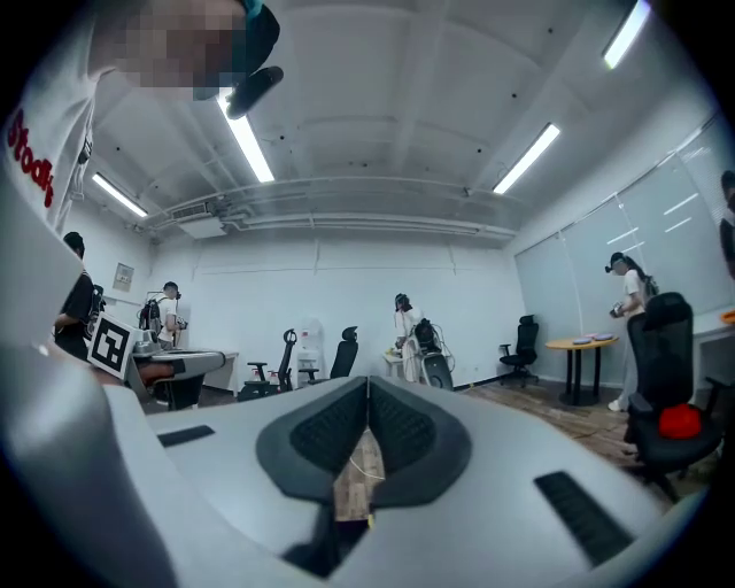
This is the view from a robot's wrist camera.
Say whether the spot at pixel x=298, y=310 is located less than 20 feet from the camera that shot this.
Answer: yes
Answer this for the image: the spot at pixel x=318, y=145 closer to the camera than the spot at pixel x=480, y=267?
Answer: yes
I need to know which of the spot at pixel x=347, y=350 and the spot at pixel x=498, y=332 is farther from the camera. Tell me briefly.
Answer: It's the spot at pixel x=498, y=332.
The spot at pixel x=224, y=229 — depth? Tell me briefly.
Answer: Roughly 8.2 feet.
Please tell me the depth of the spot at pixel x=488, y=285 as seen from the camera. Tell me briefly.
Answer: Somewhere near 9.4 feet.
